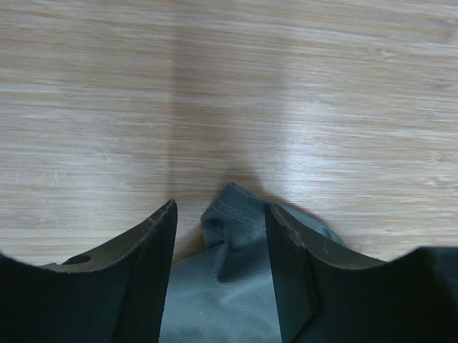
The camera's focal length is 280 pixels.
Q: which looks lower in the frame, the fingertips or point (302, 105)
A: The fingertips.
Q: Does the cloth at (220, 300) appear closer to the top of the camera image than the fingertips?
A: No.
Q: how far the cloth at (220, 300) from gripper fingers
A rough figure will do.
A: 6 centimeters.
